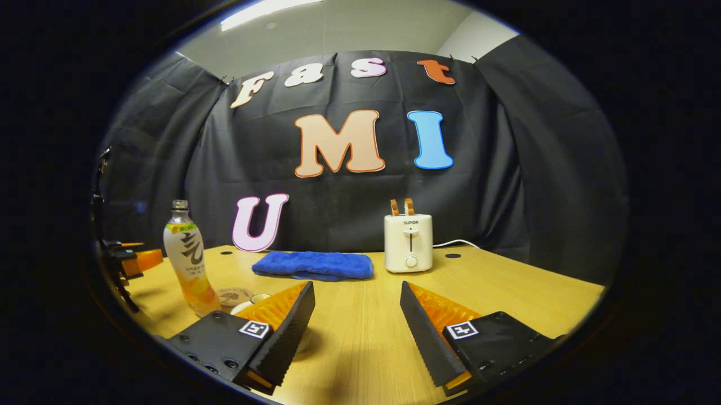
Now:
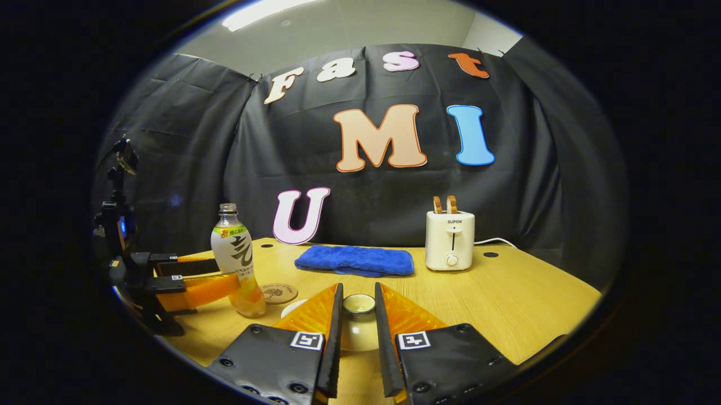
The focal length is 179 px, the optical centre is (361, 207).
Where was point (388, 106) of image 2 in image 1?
[350, 111]
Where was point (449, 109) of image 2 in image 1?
[410, 114]
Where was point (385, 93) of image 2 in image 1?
[348, 99]
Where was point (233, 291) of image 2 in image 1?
[185, 289]
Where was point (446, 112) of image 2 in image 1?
[406, 117]
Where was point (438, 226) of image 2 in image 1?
[395, 228]
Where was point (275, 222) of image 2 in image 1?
[234, 229]
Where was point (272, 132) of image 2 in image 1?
[235, 137]
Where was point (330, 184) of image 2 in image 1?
[289, 190]
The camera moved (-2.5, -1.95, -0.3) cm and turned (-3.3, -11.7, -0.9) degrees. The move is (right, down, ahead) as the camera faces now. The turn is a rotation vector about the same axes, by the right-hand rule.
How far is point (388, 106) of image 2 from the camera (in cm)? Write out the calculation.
Match in image 1: (350, 111)
Lens distortion: too large to triangulate
Estimated depth ~ 68.7 cm
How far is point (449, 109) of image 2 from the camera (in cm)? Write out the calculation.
Match in image 1: (410, 114)
Lens distortion: too large to triangulate
Estimated depth ~ 61.4 cm
